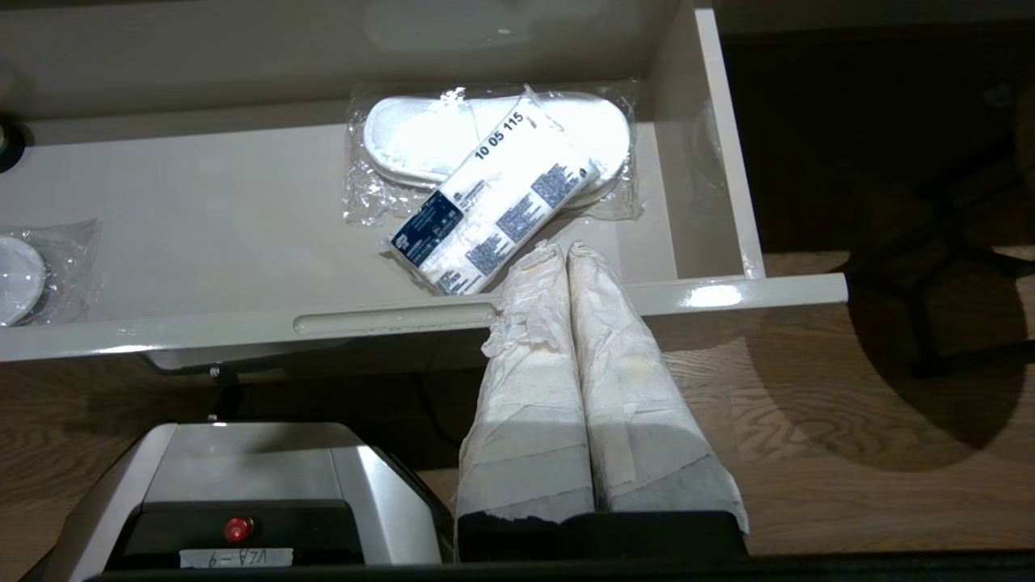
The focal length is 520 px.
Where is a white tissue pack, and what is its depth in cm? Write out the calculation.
Position in the image: (526, 170)
Opposite edges: (427, 280), (563, 132)
Apparent size = sqrt((563 - 427)^2 + (280 - 132)^2) = 201 px
Real size ≈ 19.0 cm
Depth = focal length * real size / apparent size = 520 * 19.0 / 201 = 49.2 cm
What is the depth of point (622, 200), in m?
0.549
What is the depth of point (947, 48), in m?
1.048
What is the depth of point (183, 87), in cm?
53.9
